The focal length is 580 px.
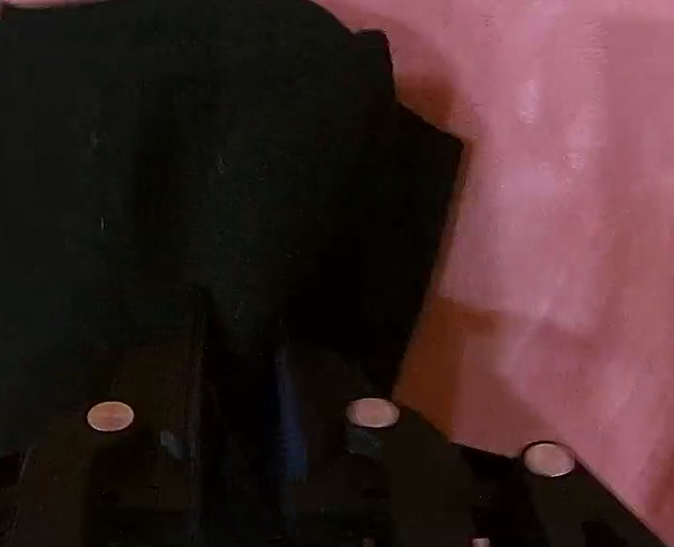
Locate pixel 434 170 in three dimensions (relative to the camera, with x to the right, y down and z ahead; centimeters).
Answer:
(2.4, -2.4, 13.6)

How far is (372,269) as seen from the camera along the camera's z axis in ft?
0.438

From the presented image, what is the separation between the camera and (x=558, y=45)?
13.3 cm

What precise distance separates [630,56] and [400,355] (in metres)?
0.094

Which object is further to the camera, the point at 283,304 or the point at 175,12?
the point at 175,12

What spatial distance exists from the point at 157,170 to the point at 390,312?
0.069 metres

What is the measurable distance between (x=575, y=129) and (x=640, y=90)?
0.82 inches

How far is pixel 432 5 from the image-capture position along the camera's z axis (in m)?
0.144

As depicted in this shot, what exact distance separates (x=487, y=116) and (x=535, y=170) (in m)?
0.018

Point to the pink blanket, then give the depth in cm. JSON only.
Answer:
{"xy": [648, 3], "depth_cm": 12.6}

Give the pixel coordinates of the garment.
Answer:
(89, 208)

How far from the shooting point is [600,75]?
5.10 inches

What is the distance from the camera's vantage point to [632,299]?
0.406ft

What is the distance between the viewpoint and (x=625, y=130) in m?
0.127

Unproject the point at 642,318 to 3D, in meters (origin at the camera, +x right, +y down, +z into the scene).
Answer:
(0.072, 0.013, 0.123)

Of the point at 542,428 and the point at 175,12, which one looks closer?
the point at 542,428

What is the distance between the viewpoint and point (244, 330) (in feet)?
0.380

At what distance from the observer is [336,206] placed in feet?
0.420

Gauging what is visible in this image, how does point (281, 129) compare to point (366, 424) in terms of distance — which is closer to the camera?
point (366, 424)
